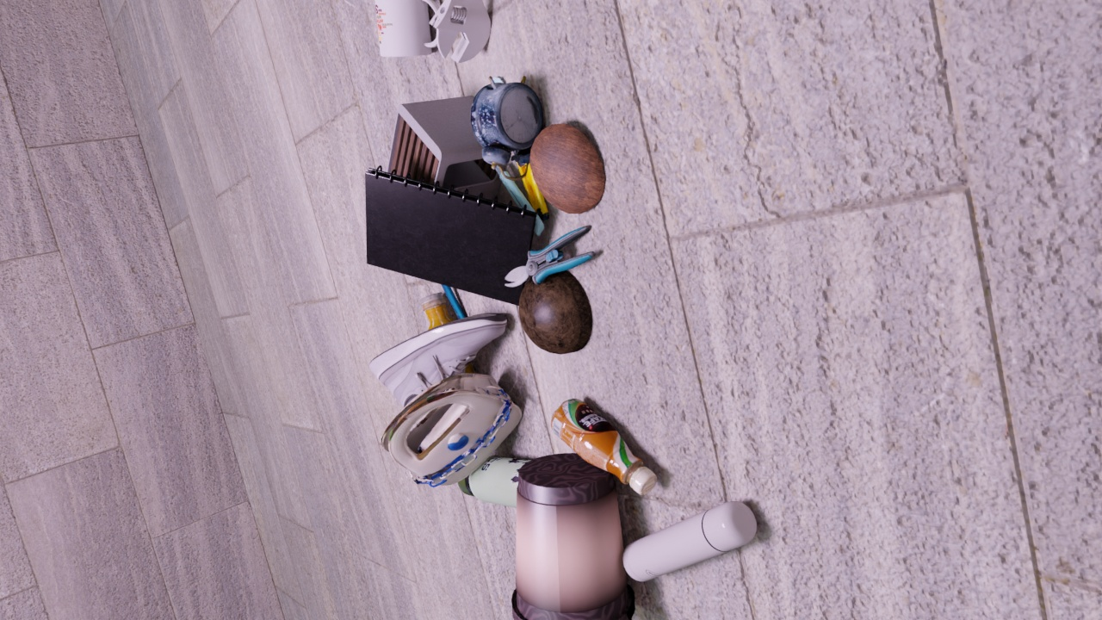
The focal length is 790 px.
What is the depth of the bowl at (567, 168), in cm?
96.8
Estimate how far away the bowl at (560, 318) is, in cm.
107.0
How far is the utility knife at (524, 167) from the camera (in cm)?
105.8
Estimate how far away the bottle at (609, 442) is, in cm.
104.4
